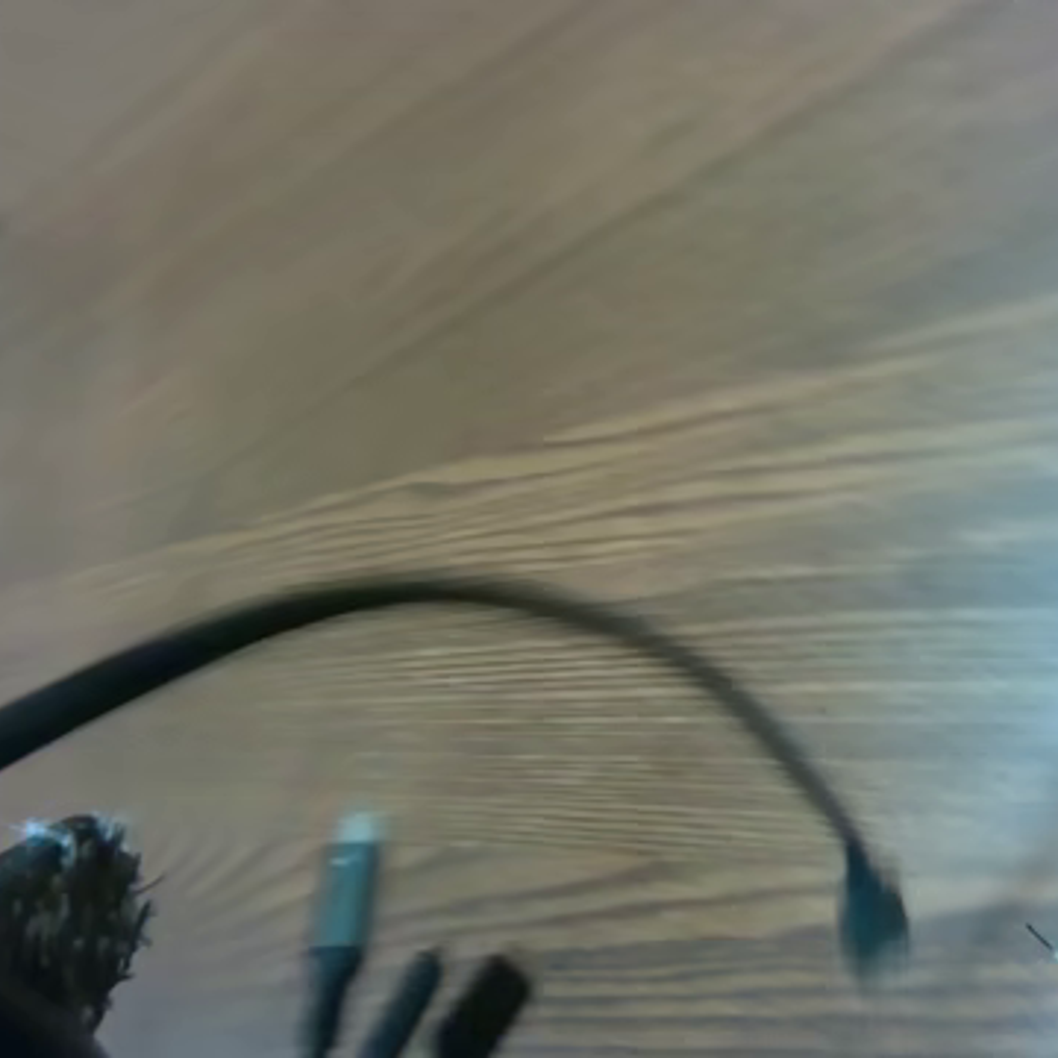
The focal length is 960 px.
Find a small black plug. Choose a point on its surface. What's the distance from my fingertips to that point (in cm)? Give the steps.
Where the fingertips would meet: at (628, 875), depth ≈ 9.5 cm
Small black plug: at (877, 936), depth ≈ 27.2 cm
Ahead = object depth − fingertip depth = 27.2 − 9.5 = 17.7 cm
Right of the fingertips ≈ 7.1 cm
Down from the fingertips ≈ 8.3 cm
Total distance = √(ahead² + right² + down²) = √(17.7² + 7.1² + 8.3²) = 20.8 cm
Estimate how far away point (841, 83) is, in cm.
34.1
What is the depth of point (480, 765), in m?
0.378
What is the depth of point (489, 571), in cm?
39.8
